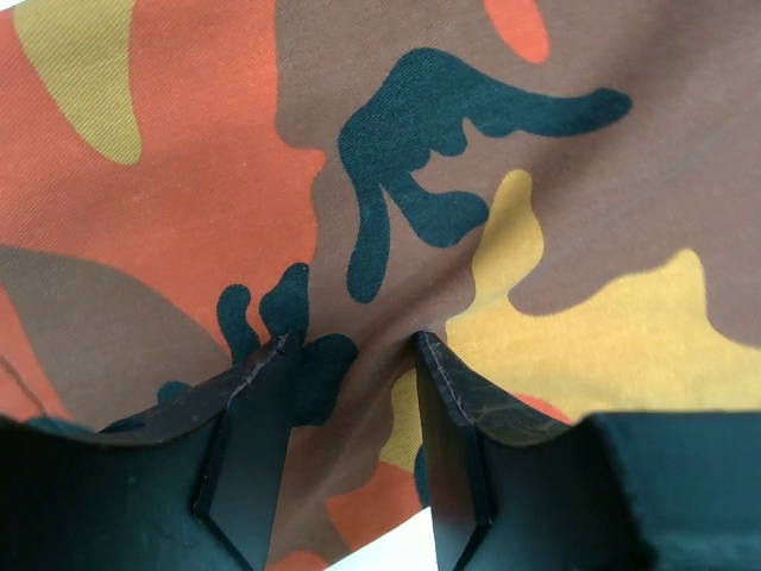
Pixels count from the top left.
1. How far should the end effector advance along its axis to be level with the spot at <177, 179>? Measure in centimeters. Number only.
2.6
2. how much do we shift the wrist sideways to center the fingers on the spot at <177, 179>
Measure in centimeters. Number only. Use signs: + is right.
-5.0
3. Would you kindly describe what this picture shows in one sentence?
Two dark gripper fingers are pressed against a piece of camouflage-patterned fabric in brown, orange, yellow and dark teal, with a white surface just visible at the edges.
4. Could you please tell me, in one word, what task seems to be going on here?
Grasping
